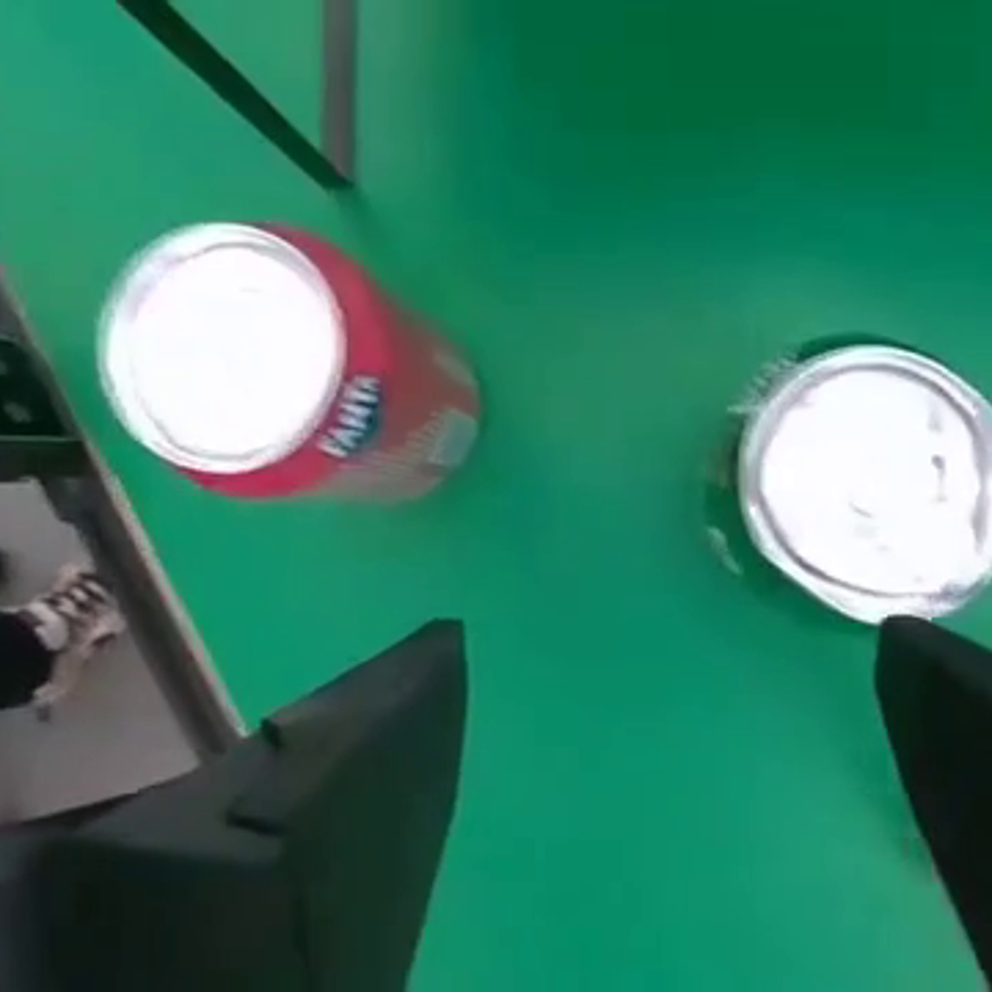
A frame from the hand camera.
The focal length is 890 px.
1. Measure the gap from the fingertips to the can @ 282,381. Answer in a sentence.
The can @ 282,381 is 127mm away.
